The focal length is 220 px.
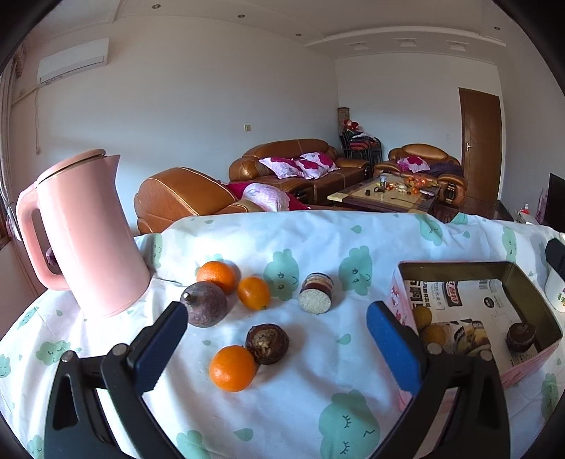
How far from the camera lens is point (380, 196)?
5.092ft

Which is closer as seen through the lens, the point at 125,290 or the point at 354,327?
the point at 354,327

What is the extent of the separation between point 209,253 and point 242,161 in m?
2.397

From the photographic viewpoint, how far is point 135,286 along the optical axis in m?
0.259

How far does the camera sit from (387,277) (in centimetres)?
23.7

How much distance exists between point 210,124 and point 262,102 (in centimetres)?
92.5

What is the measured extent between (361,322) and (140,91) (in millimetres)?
2538

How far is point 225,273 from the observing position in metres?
0.243

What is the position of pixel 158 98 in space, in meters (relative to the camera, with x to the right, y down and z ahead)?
(-1.239, -1.506, 1.656)

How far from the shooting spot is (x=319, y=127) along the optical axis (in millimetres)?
3557

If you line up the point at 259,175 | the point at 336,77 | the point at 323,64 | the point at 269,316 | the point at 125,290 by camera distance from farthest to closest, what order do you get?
the point at 336,77 > the point at 323,64 > the point at 259,175 > the point at 125,290 > the point at 269,316

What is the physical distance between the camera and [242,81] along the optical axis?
7.463ft

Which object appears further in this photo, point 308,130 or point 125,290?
point 308,130

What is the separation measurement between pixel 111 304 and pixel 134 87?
7.792 feet

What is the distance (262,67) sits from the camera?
240.4 centimetres

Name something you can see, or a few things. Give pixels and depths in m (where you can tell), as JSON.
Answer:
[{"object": "layered roll", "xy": [316, 297], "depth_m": 0.209}, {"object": "tall pink kettle", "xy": [81, 233]}, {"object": "paper-lined tin", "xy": [459, 264], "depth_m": 0.184}, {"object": "purple fruit", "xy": [204, 304], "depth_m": 0.194}]

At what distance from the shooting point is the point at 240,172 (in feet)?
7.962

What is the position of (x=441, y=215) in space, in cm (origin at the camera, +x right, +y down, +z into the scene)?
(221.8, -34.9, 225.1)
